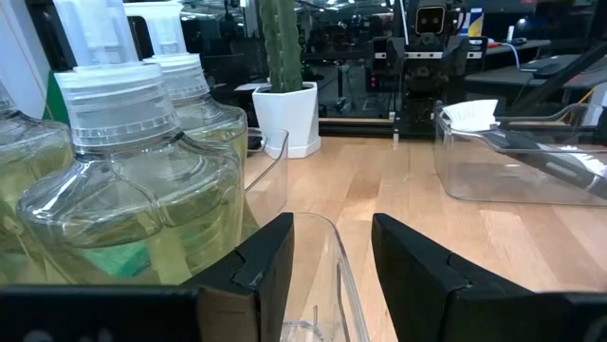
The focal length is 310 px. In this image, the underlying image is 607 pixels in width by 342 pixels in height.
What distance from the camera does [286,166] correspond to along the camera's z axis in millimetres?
591

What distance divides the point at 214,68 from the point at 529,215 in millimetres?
3121

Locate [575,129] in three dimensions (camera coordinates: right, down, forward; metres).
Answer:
(0.604, -0.101, 0.681)

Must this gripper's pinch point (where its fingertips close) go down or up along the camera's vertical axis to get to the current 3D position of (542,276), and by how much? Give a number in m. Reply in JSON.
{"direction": "down", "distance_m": 0.089}

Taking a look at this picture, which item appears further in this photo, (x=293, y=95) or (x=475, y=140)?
(x=293, y=95)

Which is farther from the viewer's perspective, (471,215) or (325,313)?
(471,215)

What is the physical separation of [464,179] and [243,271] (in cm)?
48.4

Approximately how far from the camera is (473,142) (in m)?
0.452

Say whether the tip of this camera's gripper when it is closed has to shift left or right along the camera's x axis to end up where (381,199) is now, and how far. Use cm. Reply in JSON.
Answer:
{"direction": "right", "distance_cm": 11.1}

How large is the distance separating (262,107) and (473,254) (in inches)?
18.65

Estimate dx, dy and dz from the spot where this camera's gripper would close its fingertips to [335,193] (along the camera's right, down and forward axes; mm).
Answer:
(39, 13, 417)

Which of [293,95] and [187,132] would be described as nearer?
[187,132]

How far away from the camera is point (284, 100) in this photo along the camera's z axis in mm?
624

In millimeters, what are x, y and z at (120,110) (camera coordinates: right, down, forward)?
(-53, -18, 88)

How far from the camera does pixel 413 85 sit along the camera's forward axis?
66.6cm

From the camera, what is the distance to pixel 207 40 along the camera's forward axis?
136.04 inches

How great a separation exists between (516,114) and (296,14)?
0.539 meters

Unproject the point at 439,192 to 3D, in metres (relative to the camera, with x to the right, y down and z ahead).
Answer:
(0.218, 0.029, 0.500)

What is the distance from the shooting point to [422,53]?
52.0 cm

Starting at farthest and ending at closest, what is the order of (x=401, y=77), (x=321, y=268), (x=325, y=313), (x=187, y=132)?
(x=401, y=77), (x=321, y=268), (x=325, y=313), (x=187, y=132)

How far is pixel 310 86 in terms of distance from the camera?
69.0 cm

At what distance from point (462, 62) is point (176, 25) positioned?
19.00 inches

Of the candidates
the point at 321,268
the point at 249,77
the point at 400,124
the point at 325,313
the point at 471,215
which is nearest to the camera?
the point at 325,313

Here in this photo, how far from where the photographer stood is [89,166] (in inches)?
3.68

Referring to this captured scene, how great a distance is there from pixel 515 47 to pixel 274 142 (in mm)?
1338

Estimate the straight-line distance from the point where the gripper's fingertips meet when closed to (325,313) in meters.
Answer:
0.225

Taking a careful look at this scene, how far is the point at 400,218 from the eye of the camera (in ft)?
1.451
